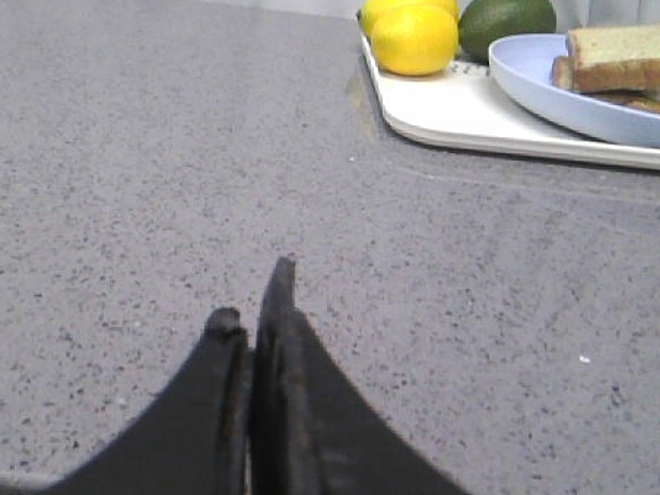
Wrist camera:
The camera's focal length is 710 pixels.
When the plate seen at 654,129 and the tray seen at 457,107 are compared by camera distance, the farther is the tray.
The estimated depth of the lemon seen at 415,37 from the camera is 21.1 inches.
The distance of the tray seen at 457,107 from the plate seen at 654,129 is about 5.0 inches.
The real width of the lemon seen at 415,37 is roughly 2.7 inches.
